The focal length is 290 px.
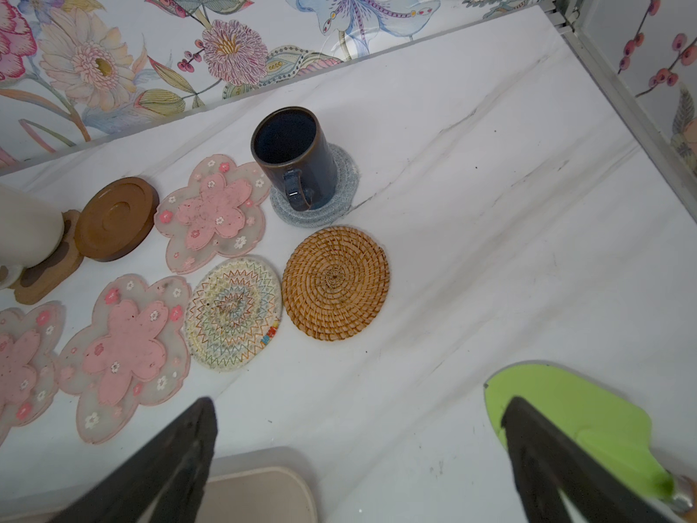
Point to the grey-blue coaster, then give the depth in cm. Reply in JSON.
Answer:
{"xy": [347, 181], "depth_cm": 32.1}

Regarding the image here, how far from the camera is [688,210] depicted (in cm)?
23.9

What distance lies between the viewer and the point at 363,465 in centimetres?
23.2

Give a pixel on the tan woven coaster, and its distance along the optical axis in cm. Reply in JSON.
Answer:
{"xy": [336, 282], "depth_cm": 28.3}

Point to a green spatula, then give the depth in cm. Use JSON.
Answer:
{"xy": [583, 416], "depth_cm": 20.3}

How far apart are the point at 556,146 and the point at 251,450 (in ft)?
1.280

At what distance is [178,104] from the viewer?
46.3 cm

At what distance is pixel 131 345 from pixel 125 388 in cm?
3.9

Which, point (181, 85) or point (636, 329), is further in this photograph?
point (181, 85)

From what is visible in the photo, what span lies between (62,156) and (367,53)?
51.7 cm

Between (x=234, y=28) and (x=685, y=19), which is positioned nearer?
(x=685, y=19)

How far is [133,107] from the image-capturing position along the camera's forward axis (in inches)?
18.10

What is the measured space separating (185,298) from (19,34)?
38.9 centimetres

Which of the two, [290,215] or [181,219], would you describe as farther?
[181,219]

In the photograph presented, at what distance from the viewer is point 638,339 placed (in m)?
0.217

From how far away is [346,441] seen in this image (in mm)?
240

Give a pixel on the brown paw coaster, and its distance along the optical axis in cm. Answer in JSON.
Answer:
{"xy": [46, 276], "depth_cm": 36.9}

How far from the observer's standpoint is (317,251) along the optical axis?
0.300 m

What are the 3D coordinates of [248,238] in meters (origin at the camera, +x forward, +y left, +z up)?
(0.326, 0.111, 0.025)

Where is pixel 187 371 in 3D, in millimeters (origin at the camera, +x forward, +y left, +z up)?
(291, 154, -97)

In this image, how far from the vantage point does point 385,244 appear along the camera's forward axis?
29.0 cm
